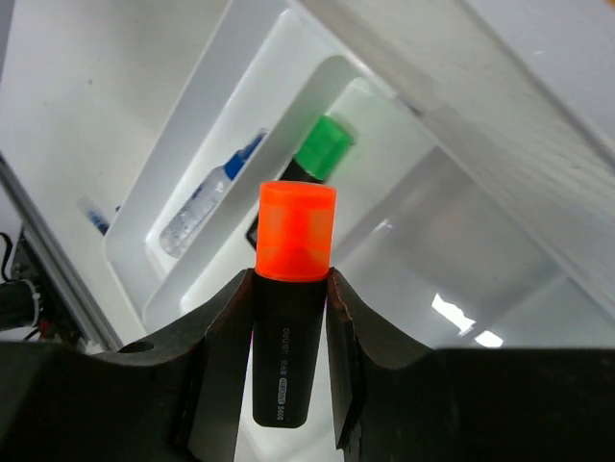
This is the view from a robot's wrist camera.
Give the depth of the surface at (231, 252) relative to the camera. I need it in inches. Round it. The surface at (231, 252) is at a depth of 12 inches.
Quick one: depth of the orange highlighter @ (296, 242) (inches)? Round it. Along the camera's viewing axis, the orange highlighter @ (296, 242) is 5 inches out.
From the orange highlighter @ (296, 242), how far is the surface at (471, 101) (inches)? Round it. The 3D distance between the orange highlighter @ (296, 242) and the surface at (471, 101) comes to 6 inches.
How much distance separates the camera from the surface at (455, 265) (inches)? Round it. The camera depth at the surface at (455, 265) is 8 inches.
